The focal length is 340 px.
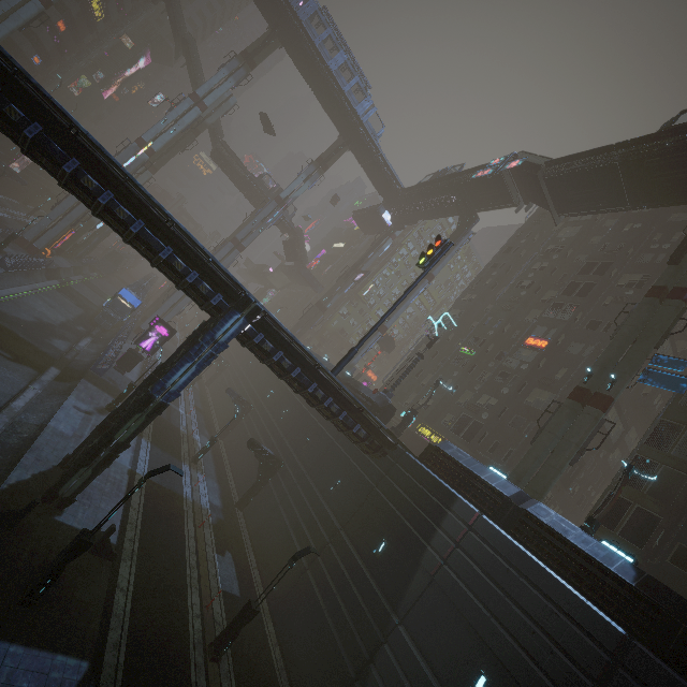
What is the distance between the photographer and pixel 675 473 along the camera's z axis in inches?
799

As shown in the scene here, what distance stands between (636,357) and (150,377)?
90.2 feet

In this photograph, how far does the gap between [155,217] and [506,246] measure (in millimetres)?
45168

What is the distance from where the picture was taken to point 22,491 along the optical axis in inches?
547

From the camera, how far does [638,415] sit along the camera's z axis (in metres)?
35.3

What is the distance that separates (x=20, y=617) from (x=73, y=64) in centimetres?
8676

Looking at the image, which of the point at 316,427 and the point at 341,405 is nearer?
the point at 341,405

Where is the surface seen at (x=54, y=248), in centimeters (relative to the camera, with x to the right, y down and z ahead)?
(-3827, -1257, 4544)

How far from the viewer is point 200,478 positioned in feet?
87.1

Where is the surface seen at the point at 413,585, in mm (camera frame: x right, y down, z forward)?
(3246, 11176, 15859)

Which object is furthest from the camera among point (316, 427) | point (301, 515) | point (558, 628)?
point (316, 427)

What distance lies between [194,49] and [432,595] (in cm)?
7232

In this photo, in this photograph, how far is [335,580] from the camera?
18234mm

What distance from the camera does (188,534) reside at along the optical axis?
19.8 m

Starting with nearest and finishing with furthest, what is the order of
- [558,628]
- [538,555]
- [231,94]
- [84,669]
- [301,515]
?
[84,669] < [558,628] < [538,555] < [301,515] < [231,94]

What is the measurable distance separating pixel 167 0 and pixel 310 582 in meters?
74.2

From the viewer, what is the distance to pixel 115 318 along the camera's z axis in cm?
4022

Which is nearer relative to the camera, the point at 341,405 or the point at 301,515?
the point at 341,405

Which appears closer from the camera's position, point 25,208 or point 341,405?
point 341,405

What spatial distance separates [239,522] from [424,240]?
6830 cm

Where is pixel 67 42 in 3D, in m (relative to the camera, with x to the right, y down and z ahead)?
(-43.86, -47.77, 54.50)

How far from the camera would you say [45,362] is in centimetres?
2570

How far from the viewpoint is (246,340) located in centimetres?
1661
